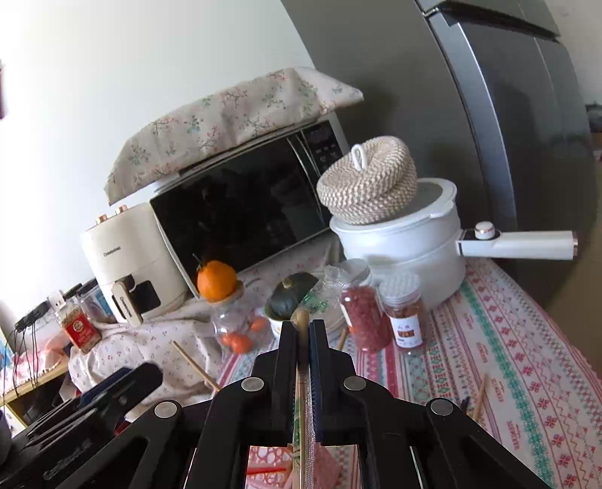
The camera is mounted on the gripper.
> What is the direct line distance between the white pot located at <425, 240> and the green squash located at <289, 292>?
approximately 9.8 in
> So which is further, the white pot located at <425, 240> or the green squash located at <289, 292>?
the green squash
